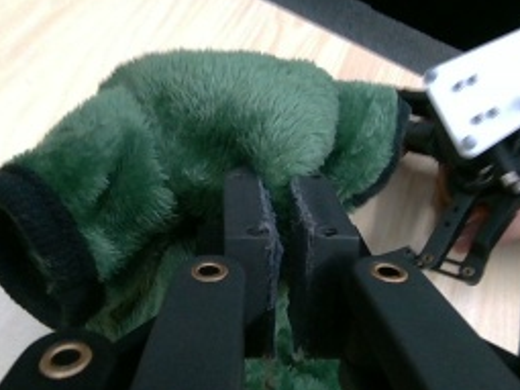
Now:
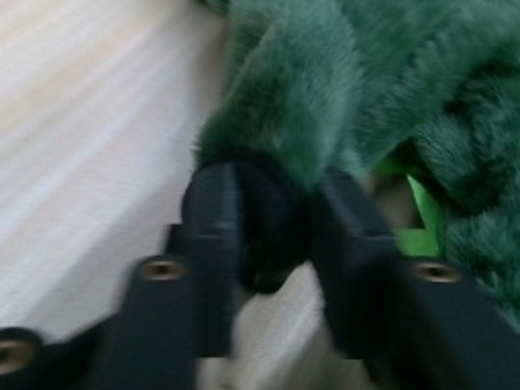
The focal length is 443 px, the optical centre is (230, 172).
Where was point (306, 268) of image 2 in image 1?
out of view
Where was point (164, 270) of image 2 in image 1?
on the gripper
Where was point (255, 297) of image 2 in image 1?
out of view
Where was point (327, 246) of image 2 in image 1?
on the gripper
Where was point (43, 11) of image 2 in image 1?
out of view
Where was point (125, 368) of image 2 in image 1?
on the gripper
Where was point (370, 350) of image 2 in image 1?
on the gripper
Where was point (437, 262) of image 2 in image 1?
on the gripper
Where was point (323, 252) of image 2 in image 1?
on the gripper
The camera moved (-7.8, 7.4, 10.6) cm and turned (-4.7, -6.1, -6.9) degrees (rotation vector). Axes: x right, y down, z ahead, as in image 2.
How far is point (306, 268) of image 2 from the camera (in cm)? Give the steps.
Match in image 1: out of view, so can't triangulate
Depth ≈ 12.6 cm
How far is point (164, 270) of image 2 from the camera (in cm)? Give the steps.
Match in image 1: it moves with the camera, so can't triangulate
Depth ≈ 7.0 cm
